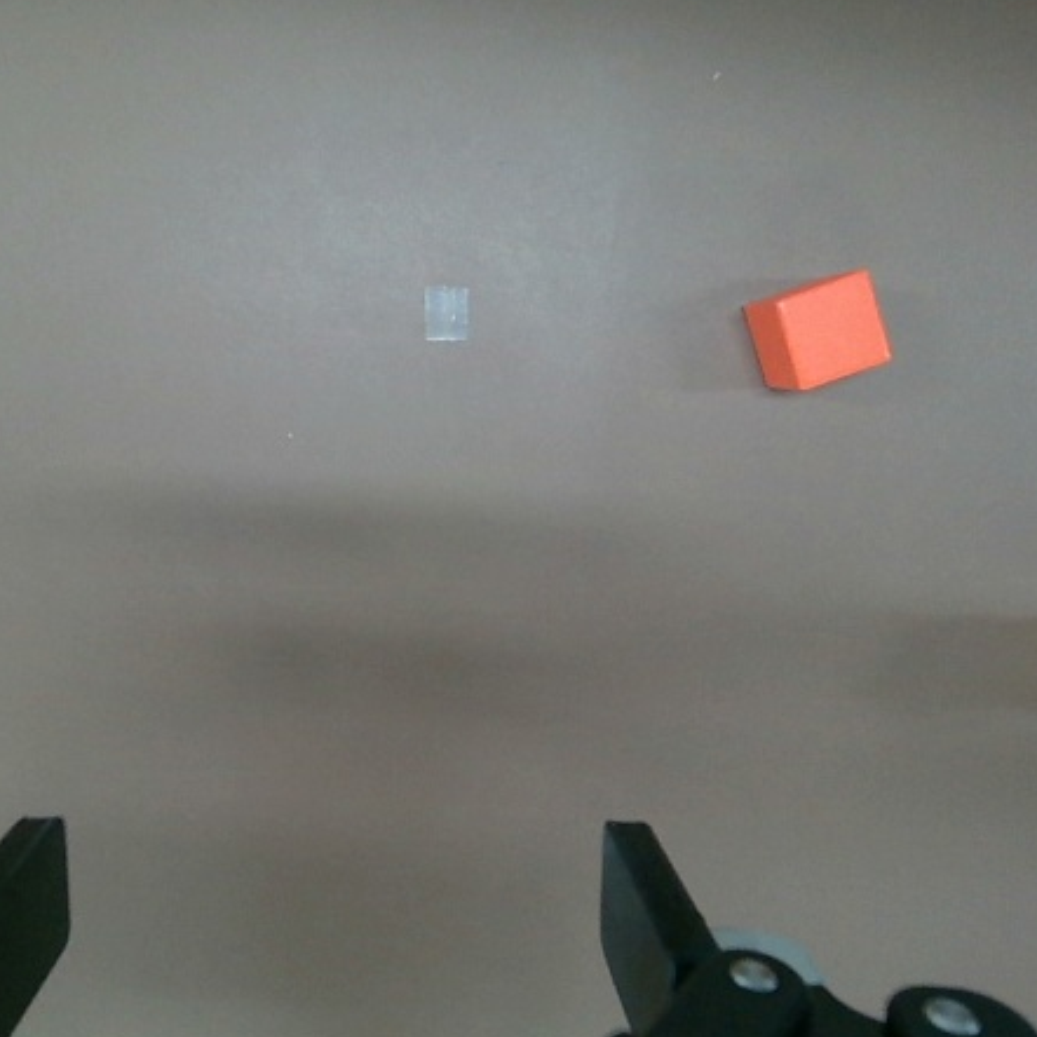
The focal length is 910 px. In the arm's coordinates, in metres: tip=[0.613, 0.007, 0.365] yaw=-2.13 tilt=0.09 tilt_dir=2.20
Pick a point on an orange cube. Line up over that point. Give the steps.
Orange cube: pixel (817, 334)
Spot straight below the gripper: (399, 493)
Error right in the image ≈ 0.219 m
Error up in the image ≈ 0.087 m
Image right, in the arm's axes = (cos(yaw), sin(yaw)) = (cos(-2.13), sin(-2.13)) = (-0.531, -0.848)
Image up, in the arm's axes = (-sin(yaw), cos(yaw)) = (0.848, -0.531)
Move = error right × image right + error up × image up = 0.219 × (-0.531, -0.848) + 0.087 × (0.848, -0.531) = (-0.043, -0.232) m
Goal = tip + move = (0.613, 0.007) + (-0.043, -0.232) = (0.570, -0.225) m
Length of the move = √((-0.043)² + (-0.232)²) = 0.236 m
Lined up before moving (within 0.02 m)? 0.236 ≥ 0.02, so no
